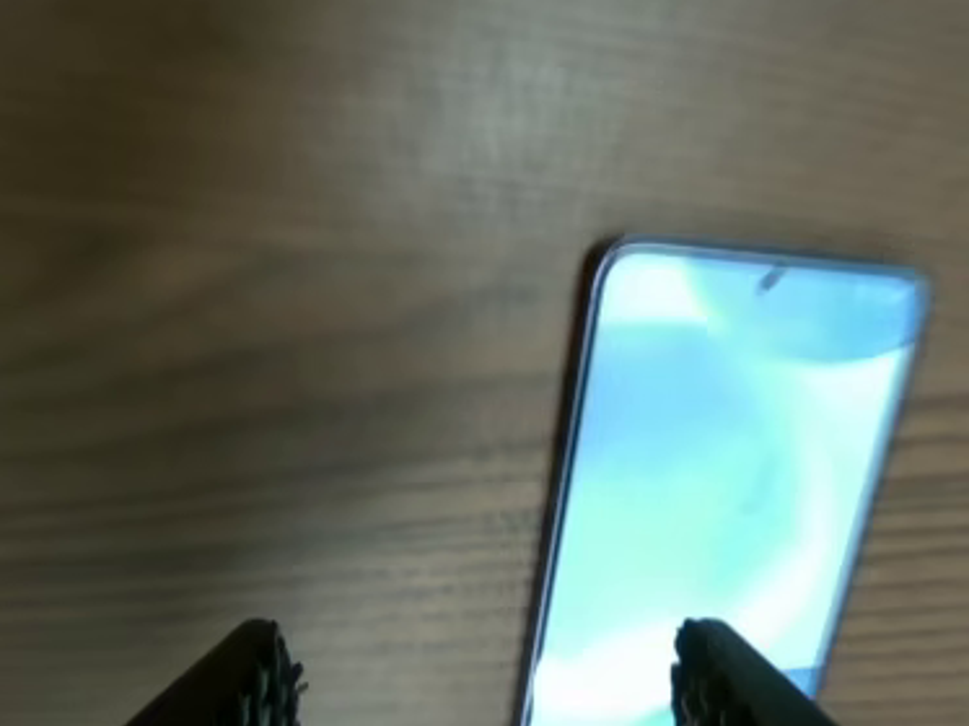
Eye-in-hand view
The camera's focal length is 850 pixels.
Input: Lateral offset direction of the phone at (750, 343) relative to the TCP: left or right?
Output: right
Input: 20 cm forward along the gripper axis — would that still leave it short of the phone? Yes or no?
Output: no
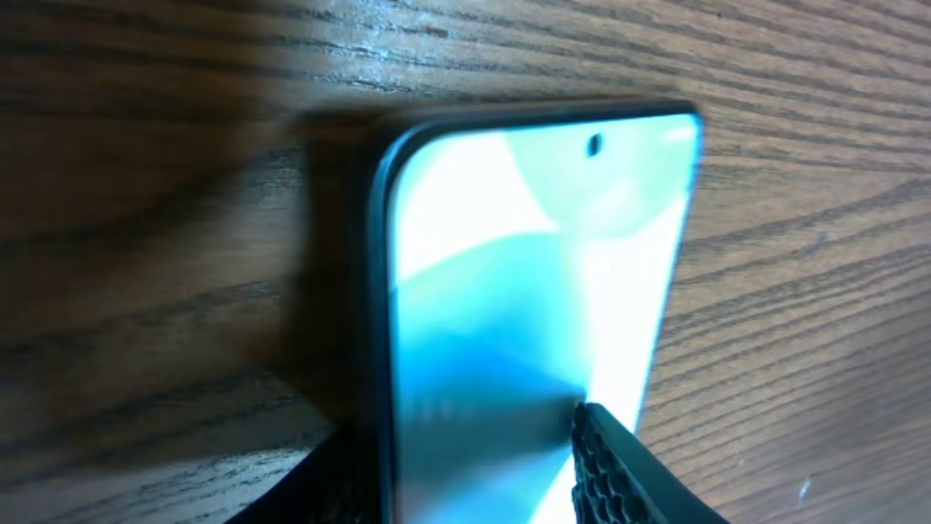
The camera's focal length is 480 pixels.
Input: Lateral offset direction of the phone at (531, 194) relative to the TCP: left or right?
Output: right
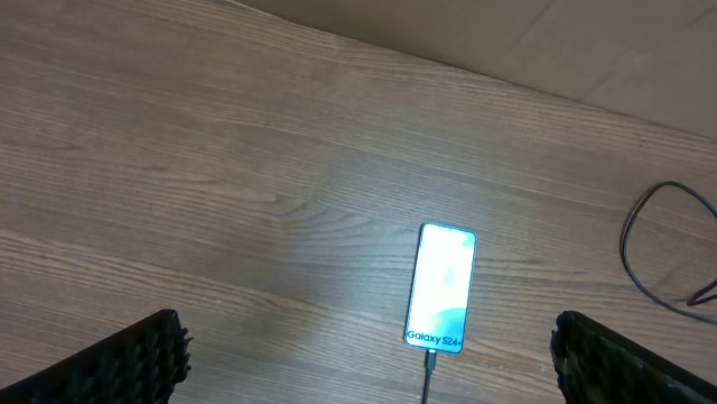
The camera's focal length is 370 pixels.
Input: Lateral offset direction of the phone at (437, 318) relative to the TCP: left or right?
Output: right
